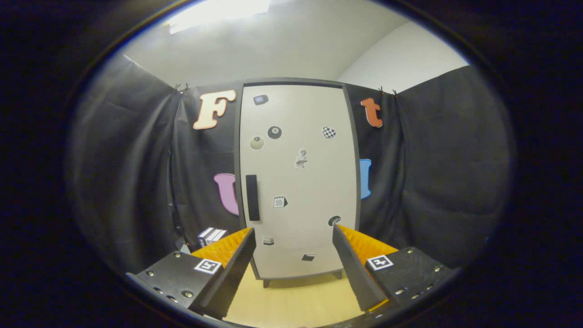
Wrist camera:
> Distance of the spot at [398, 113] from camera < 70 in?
yes
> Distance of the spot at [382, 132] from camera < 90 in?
yes
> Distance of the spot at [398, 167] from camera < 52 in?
yes
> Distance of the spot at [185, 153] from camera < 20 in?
no
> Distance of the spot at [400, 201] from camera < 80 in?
yes
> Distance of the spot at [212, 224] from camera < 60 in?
yes
